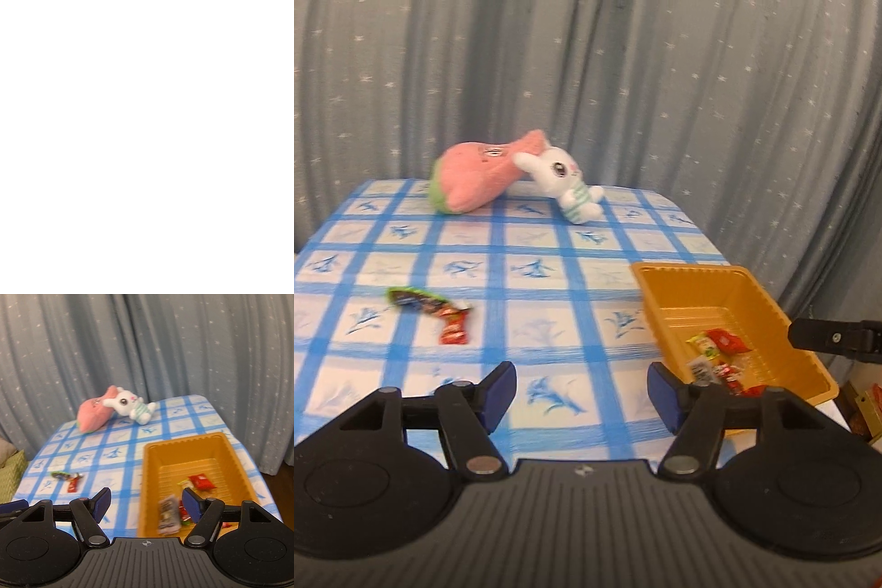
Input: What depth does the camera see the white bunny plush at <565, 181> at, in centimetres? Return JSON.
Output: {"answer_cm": 58.0}
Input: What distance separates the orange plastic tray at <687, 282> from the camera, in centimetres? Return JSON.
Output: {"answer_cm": 48.5}
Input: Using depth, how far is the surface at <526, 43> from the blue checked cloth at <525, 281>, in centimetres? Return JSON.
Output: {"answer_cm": 53.1}
